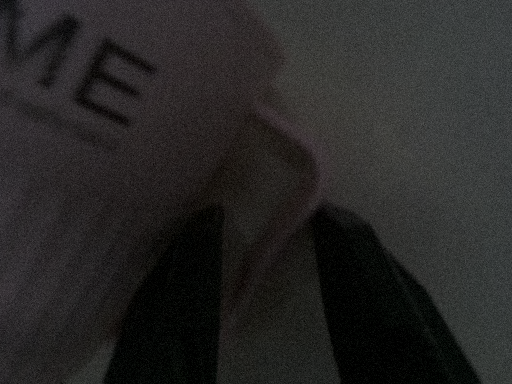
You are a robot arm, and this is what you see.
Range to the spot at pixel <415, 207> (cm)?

9.6

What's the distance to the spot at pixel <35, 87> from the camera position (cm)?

5.5

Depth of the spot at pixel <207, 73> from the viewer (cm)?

6.8

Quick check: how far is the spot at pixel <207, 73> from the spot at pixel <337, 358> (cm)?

6.7

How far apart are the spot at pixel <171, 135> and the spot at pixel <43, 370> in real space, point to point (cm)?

6.3

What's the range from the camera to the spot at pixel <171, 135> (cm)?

6.9

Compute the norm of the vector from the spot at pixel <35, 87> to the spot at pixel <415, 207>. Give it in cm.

9.2

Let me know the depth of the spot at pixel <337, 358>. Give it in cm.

7.8

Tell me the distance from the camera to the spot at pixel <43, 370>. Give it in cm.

8.0

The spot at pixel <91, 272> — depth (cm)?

7.3

